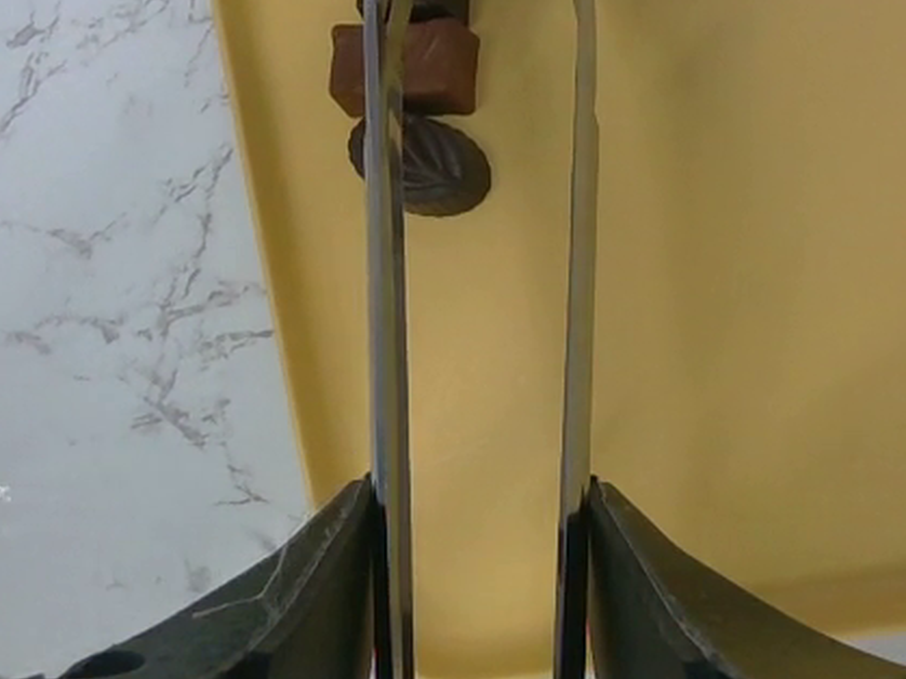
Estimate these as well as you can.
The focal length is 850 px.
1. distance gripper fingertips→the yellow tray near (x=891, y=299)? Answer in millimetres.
110
